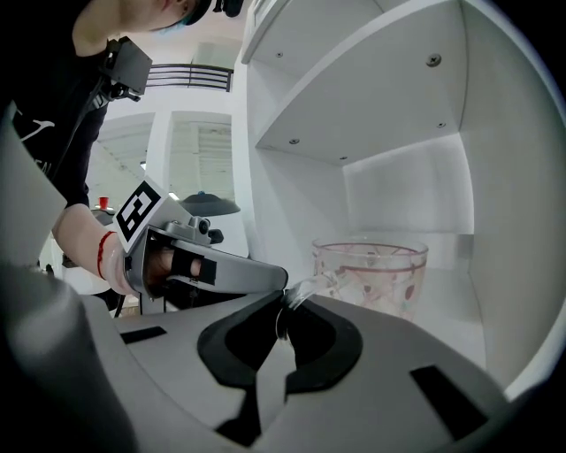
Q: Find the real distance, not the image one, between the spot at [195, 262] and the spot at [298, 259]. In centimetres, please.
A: 16.3 cm
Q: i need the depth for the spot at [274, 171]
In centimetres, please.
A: 20.0 cm
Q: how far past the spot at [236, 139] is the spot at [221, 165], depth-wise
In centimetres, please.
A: 187.2 cm
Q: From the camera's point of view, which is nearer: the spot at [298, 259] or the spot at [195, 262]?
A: the spot at [195, 262]
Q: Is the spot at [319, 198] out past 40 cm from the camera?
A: nope
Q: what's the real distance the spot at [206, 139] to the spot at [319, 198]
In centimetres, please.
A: 277.0 cm
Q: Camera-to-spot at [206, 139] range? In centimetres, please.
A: 200.8 cm
